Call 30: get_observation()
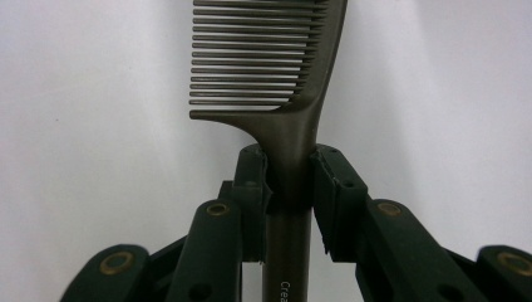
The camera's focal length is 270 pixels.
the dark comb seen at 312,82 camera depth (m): 0.090
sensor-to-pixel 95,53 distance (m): 0.129
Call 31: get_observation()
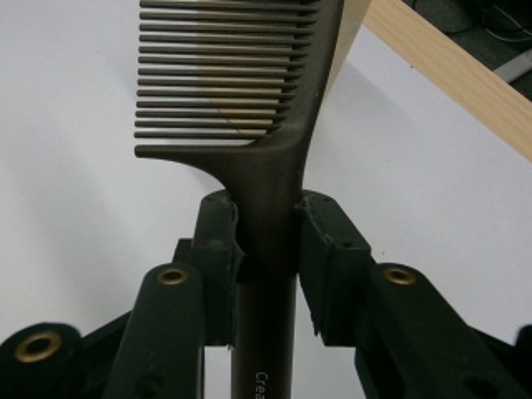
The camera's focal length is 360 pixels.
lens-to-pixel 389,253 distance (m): 0.245
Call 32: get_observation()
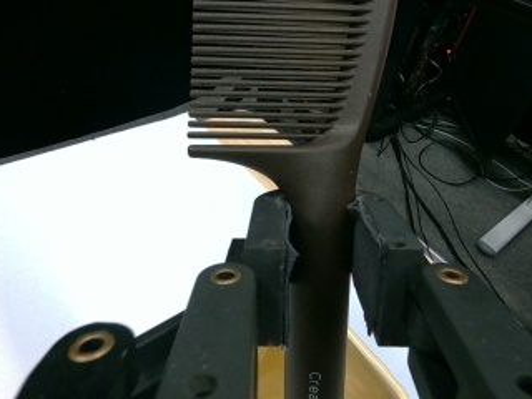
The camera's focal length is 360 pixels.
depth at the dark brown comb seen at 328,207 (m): 0.094
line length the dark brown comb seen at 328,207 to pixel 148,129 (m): 0.394
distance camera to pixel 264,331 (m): 0.079
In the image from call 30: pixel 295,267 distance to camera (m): 0.095
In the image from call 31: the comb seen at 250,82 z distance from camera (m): 0.091
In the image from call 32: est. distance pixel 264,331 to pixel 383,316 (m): 0.026
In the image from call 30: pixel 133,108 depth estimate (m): 0.132
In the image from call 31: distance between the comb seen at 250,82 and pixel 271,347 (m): 0.070
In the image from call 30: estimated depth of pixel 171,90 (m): 0.133
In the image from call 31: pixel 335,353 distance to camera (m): 0.210
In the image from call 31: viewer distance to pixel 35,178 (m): 0.226
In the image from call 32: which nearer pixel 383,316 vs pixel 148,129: pixel 383,316
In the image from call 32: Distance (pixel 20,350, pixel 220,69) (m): 0.266
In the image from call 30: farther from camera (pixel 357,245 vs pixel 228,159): pixel 228,159
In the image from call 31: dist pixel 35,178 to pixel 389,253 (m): 0.239
